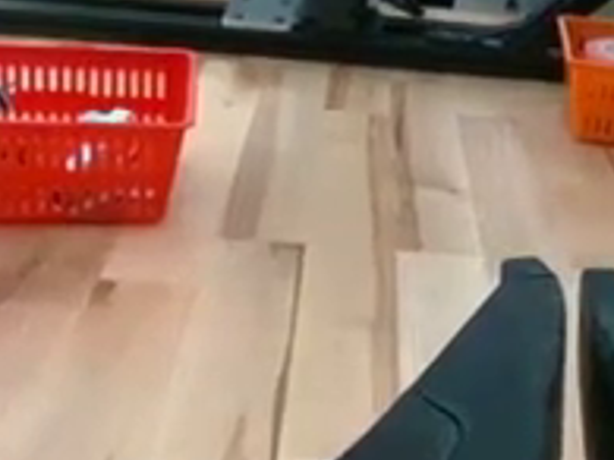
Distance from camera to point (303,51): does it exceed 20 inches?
Yes.
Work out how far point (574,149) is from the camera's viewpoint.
Approx. 64.6 centimetres.
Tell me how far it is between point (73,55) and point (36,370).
Approx. 22.9 centimetres.
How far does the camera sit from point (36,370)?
Approx. 43.4 centimetres.
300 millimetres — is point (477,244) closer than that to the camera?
No.
